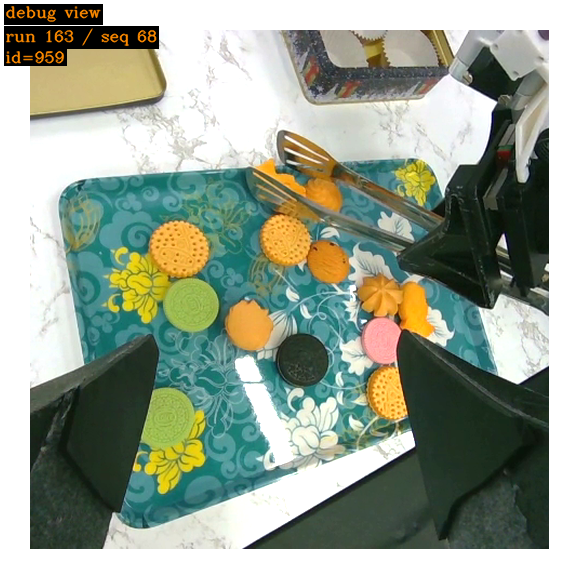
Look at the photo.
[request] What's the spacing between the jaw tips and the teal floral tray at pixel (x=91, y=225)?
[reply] I'd put it at 25.0 centimetres.
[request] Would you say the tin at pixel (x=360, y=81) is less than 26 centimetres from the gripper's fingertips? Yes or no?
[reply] No
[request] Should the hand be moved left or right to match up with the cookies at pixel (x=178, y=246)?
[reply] For the cookies at pixel (x=178, y=246), it's left.
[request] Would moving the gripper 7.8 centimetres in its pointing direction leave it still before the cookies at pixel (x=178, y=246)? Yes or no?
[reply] Yes
